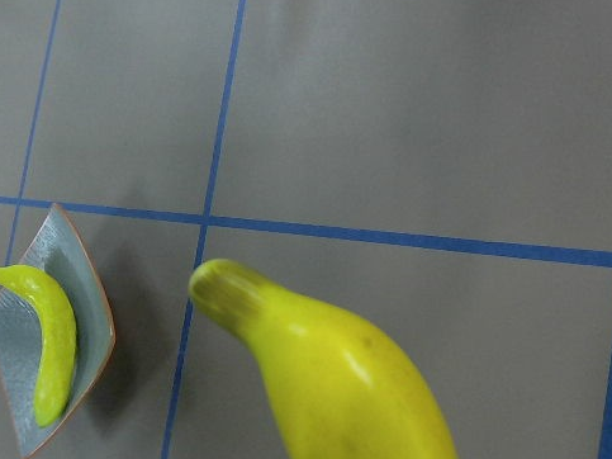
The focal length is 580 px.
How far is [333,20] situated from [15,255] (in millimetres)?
576

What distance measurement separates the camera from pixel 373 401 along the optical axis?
128 millimetres

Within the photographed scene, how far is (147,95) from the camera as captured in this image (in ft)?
2.310

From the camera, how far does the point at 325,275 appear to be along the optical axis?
1.635 ft

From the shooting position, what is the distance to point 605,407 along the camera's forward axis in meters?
0.347

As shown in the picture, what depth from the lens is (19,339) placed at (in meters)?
0.700

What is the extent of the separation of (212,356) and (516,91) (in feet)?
1.186

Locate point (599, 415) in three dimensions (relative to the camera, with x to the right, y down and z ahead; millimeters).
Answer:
(181, 114, 347)

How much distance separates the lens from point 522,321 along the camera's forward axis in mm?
387

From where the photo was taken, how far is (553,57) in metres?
0.404

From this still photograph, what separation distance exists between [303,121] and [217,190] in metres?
0.122

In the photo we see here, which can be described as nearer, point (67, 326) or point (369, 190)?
point (369, 190)

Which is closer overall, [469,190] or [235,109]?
[469,190]

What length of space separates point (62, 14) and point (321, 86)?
0.524 meters

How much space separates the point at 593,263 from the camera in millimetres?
365

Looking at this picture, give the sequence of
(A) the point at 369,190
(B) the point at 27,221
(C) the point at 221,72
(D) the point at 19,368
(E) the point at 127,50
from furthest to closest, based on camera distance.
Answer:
(B) the point at 27,221, (E) the point at 127,50, (D) the point at 19,368, (C) the point at 221,72, (A) the point at 369,190

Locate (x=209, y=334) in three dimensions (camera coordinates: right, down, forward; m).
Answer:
(-0.094, 0.102, 0.574)

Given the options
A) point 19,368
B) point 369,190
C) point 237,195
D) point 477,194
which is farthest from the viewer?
point 19,368

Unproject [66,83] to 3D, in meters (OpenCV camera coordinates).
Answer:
(-0.328, -0.201, 0.830)

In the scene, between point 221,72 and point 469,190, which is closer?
point 469,190

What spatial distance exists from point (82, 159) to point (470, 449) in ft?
1.974

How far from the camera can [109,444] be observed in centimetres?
64.5

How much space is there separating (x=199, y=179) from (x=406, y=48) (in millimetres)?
257
